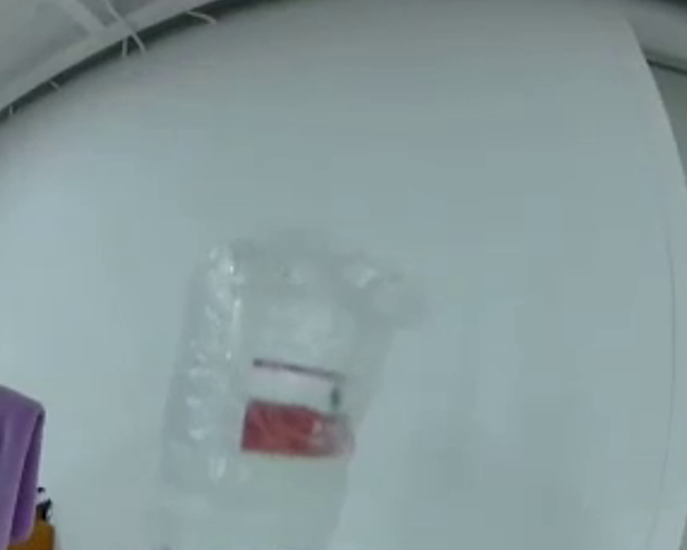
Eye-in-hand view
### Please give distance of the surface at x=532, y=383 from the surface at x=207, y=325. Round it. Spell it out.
Sixty-eight centimetres

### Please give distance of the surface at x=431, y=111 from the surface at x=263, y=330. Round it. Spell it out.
Ninety-one centimetres

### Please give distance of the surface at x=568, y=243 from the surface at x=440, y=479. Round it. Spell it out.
Sixty-two centimetres

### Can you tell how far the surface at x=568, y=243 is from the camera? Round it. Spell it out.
Eighty-three centimetres

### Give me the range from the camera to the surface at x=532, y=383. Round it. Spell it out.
Seventy-three centimetres

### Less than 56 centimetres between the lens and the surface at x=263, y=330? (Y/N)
Y

